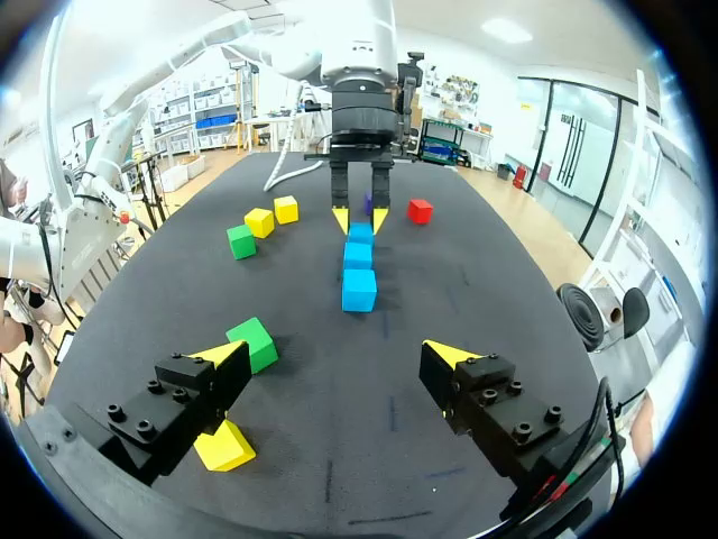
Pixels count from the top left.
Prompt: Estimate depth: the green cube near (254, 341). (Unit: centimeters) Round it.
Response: The camera is 16 centimeters from the green cube near (254, 341).

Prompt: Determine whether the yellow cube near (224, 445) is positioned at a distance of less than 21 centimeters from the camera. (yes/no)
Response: yes

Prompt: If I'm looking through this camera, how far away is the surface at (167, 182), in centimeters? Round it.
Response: It's about 224 centimeters away.

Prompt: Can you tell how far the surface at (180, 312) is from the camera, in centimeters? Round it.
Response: 21 centimeters from the camera.

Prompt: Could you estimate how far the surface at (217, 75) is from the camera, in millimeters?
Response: 2921 millimeters from the camera.

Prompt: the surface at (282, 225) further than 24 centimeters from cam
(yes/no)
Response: yes

